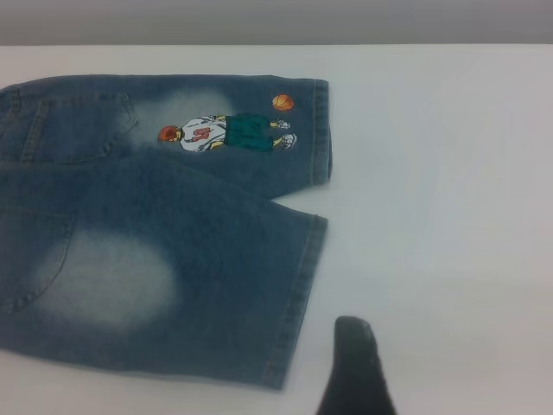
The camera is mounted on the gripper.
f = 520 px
**Question:** Measure the leg hem located at x=299, y=295 to the spot at pixel x=342, y=170, straight line. A rough figure will do. Say it as you would aloud.
**Answer:** Seventeen centimetres

**Question:** Can you tell how far the leg hem located at x=299, y=295 is from the camera? A rough figure will do. Say it as you would aloud.
**Answer:** Forty-eight centimetres

**Question:** Give me the direct distance from the spot at pixel x=290, y=124 to the spot at pixel x=100, y=27. A rough figure will do. Say it as you would aloud.
**Answer:** Forty-one centimetres

**Question:** Can you measure the spot at pixel x=202, y=392 to the spot at pixel x=505, y=98? A rough figure will do. Say it as you would aloud.
**Answer:** Forty-nine centimetres

**Question:** Could you estimate how far the spot at pixel x=100, y=27 is from the camera? A rough figure will do. Say it as you would aloud.
**Answer:** Eighty-four centimetres

**Question:** Am I right that the spot at pixel x=202, y=392 is closer to the camera than the spot at pixel x=505, y=98, or not?
**Answer:** Yes

